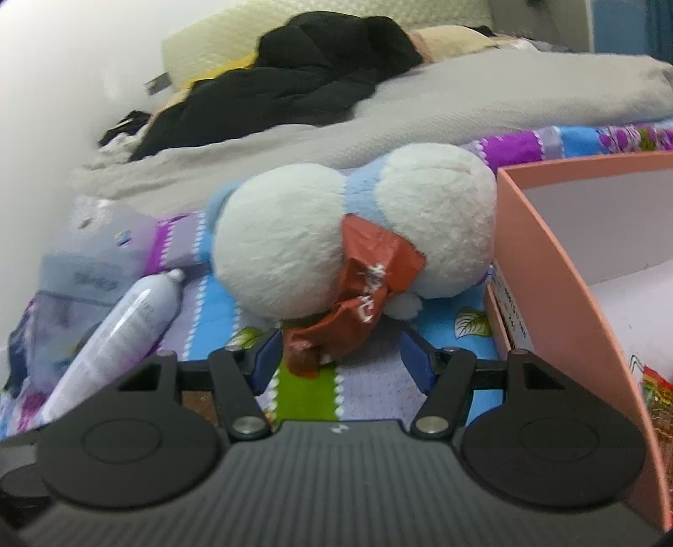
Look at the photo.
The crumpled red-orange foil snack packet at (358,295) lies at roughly 19 centimetres from the camera.
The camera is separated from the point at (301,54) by 56 centimetres.
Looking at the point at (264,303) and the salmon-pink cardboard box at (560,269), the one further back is the point at (264,303).
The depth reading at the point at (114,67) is 123 centimetres.
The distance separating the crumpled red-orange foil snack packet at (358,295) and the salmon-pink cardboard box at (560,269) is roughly 12 centimetres.
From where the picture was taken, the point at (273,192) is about 23 centimetres away.
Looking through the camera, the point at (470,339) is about 20 centimetres away.
